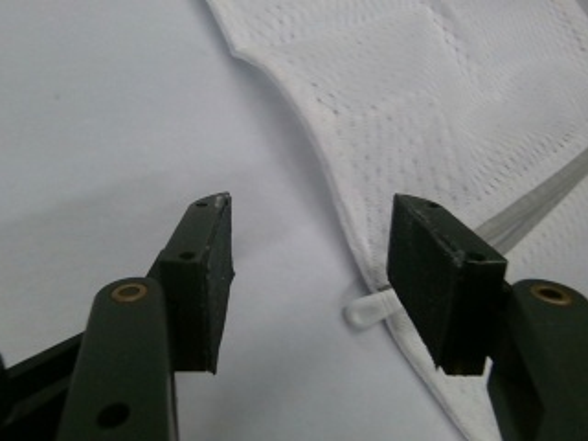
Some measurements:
pixel (199, 368) vs the bag @ (451, 83) nearer	pixel (199, 368)
pixel (294, 109) z distance from camera (mm)	168
depth of pixel (530, 33) (mm)	271
distance from pixel (63, 272) to the bag @ (451, 83) (mm)	205
spatial distance pixel (204, 331) to pixel (294, 109) (mm)	116
nearest to cam (pixel (502, 171)|pixel (204, 331))	pixel (204, 331)
deeper object, pixel (63, 272) vs pixel (252, 72)	pixel (252, 72)
